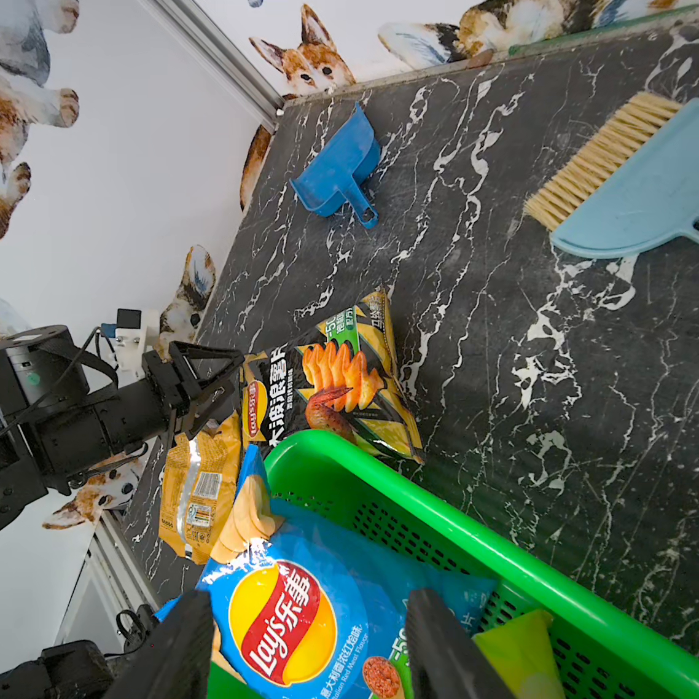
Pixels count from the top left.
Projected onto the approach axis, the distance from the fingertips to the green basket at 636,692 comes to 0.08 m.
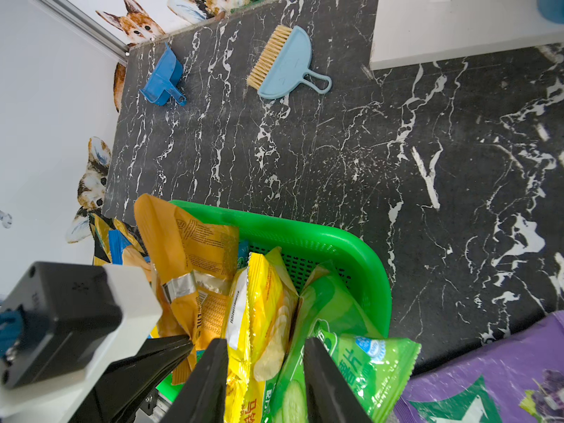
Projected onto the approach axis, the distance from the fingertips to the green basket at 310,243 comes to 0.18 m.
